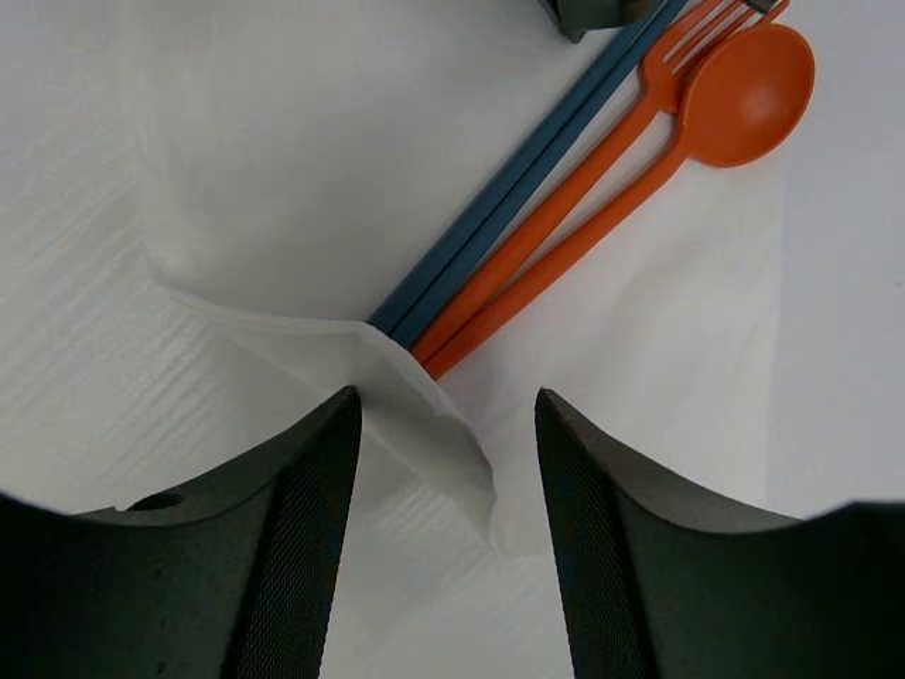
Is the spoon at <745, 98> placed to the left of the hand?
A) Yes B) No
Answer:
B
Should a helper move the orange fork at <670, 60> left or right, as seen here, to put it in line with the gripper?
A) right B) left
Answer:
B
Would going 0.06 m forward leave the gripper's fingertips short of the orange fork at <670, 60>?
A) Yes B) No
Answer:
A
